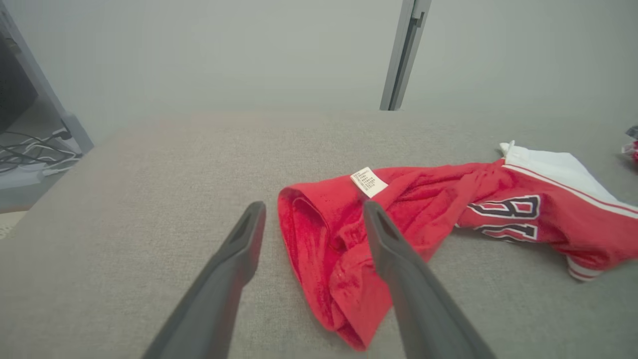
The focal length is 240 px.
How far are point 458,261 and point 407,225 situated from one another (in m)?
0.058

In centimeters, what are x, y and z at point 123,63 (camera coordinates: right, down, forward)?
(-51.3, -33.9, 61.2)

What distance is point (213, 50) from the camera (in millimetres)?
612

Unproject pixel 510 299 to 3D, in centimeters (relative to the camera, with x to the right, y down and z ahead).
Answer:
(16.2, 9.1, 20.2)

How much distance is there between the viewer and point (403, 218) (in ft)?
0.748

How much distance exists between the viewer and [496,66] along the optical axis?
2.222 feet

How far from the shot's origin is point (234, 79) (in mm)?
663

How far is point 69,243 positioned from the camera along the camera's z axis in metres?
0.222

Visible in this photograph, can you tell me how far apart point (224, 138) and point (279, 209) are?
183 millimetres

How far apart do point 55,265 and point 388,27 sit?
0.748 metres

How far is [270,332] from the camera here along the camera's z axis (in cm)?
18.0

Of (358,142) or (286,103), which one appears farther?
(286,103)

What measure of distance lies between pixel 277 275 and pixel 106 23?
0.757m

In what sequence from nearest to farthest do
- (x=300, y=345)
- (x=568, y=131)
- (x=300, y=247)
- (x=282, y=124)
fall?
1. (x=300, y=345)
2. (x=300, y=247)
3. (x=282, y=124)
4. (x=568, y=131)

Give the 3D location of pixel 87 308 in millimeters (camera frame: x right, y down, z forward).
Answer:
(-183, 92, 183)

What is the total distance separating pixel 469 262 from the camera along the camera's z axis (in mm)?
222

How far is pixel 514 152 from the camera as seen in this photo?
1.022 feet

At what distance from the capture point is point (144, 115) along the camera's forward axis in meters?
0.714

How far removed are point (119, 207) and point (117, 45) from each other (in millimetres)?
585

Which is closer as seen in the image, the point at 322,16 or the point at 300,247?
the point at 300,247

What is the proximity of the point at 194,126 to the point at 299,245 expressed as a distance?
30.2 cm

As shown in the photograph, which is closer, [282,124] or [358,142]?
[358,142]

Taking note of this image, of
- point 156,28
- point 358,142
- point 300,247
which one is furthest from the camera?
point 156,28
